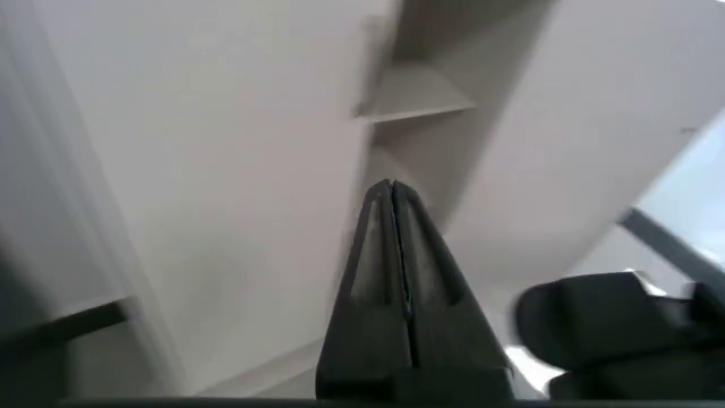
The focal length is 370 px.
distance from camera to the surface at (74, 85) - 10.4 inches.
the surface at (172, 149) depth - 12.9 inches.
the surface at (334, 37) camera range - 13.8 inches.
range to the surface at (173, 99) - 12.0 inches.
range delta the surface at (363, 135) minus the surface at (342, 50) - 3.2 inches.
